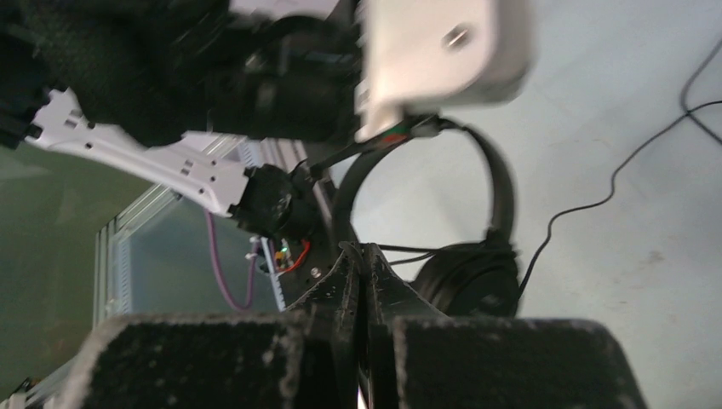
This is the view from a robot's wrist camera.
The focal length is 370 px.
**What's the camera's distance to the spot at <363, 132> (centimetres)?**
15.0

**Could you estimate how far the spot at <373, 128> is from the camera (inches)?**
5.5

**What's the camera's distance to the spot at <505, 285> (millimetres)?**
217

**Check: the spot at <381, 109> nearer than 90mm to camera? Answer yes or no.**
No.

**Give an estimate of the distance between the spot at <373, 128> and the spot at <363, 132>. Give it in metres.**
0.010

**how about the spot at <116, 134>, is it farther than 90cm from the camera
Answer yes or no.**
No.

